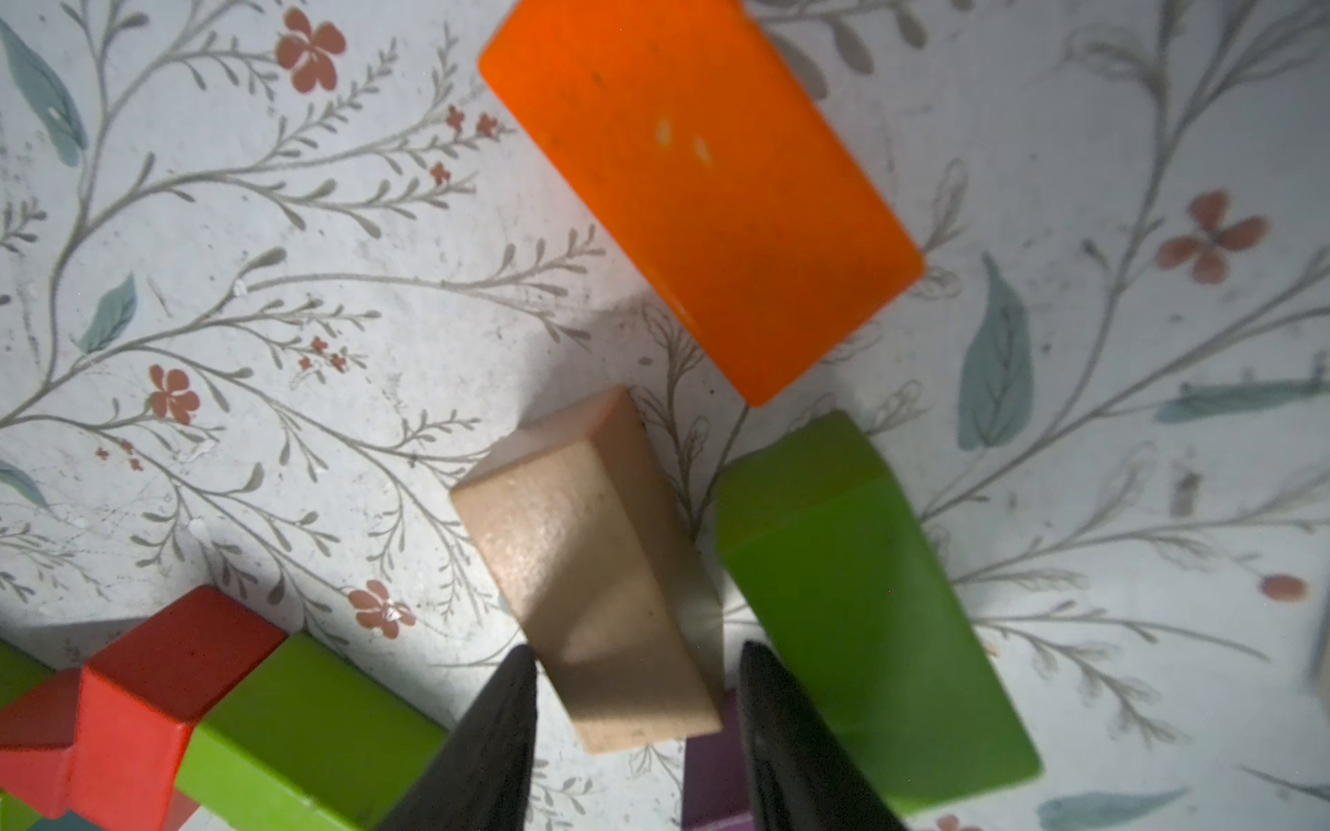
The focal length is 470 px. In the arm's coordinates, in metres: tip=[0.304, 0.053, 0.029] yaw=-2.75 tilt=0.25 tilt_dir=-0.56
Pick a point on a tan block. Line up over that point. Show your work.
Tan block: pixel (565, 506)
Going straight down, the gripper lands at: (646, 673)
Offset right in the picture ≈ -0.013 m
Offset up in the picture ≈ 0.037 m
Picture right, in the arm's axes = (cos(yaw), sin(yaw)) = (cos(-2.75), sin(-2.75)) = (-0.924, -0.382)
Picture up, in the arm's axes = (-sin(yaw), cos(yaw)) = (0.382, -0.924)
Move = offset right * picture right + offset up * picture up = -0.013 * (-0.924, -0.382) + 0.037 * (0.382, -0.924) = (0.026, -0.029) m
Goal = tip + move = (0.304, 0.053) + (0.026, -0.029) = (0.330, 0.024) m
Distance to move = sqrt(0.026^2 + (-0.029)^2) = 0.039 m
Lined up before the move (within 0.02 m)? 0.039 >= 0.02, so no
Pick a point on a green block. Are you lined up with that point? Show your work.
Green block: pixel (838, 573)
Going straight down, the gripper lands at: (646, 673)
Offset right in the picture ≈ 0.033 m
Offset up in the picture ≈ 0.030 m
Picture right, in the arm's axes = (cos(yaw), sin(yaw)) = (cos(-2.75), sin(-2.75)) = (-0.924, -0.382)
Picture up, in the arm's axes = (-sin(yaw), cos(yaw)) = (0.382, -0.924)
Move = offset right * picture right + offset up * picture up = 0.033 * (-0.924, -0.382) + 0.030 * (0.382, -0.924) = (-0.019, -0.040) m
Goal = tip + move = (0.304, 0.053) + (-0.019, -0.040) = (0.285, 0.013) m
Distance to move = sqrt((-0.019)^2 + (-0.040)^2) = 0.044 m
Lined up (within 0.02 m)? 0.044 >= 0.02, so no
